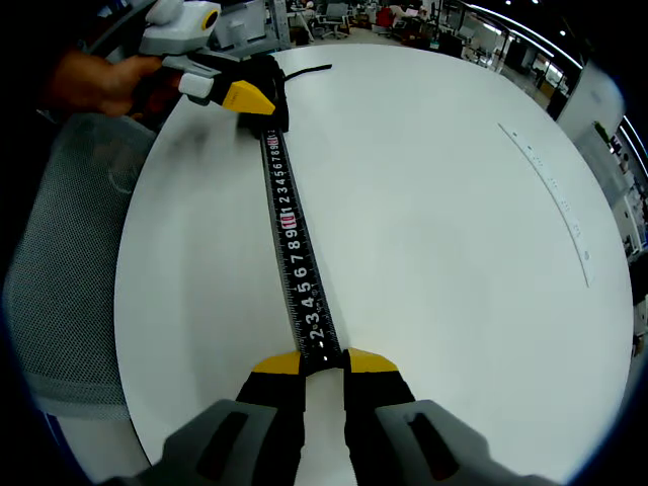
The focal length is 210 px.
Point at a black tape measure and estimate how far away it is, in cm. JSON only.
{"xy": [314, 329], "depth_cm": 11.4}
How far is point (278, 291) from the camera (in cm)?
14.1
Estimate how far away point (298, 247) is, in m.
0.135
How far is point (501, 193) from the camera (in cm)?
16.8
